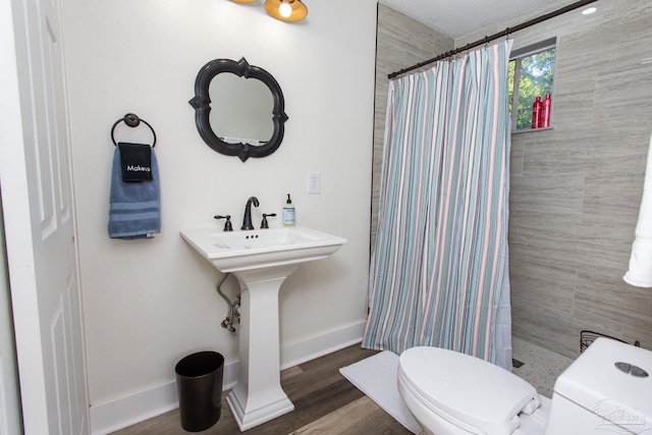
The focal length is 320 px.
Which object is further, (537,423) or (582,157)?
(582,157)

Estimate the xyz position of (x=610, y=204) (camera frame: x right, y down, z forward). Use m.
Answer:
(1.70, -0.08, 1.88)

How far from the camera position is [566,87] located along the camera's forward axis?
2.05m

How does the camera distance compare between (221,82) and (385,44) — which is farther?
(385,44)

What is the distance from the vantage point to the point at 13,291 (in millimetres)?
553

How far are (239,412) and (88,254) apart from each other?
1.04 metres

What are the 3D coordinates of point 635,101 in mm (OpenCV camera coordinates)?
(1735, -652, 1773)

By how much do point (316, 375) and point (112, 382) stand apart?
1074mm

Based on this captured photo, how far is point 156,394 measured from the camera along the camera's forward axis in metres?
1.60

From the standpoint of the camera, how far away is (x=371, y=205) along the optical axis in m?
2.35

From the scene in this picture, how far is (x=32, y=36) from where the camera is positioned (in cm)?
67

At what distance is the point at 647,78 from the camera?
1731 mm

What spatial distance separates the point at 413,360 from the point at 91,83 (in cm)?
181

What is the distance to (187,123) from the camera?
1.59m

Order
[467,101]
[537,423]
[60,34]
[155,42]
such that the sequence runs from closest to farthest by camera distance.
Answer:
1. [537,423]
2. [60,34]
3. [155,42]
4. [467,101]

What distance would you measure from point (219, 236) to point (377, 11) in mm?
1855

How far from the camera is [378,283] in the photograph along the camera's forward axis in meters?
2.30

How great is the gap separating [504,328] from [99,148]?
220 cm

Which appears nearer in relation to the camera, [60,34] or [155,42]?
[60,34]

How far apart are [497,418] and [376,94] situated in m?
1.98

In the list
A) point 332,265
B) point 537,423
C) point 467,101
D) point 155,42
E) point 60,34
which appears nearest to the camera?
point 537,423

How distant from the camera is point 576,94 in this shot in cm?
201

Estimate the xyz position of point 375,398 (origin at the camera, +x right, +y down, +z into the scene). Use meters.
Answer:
(0.27, 1.00, 1.74)
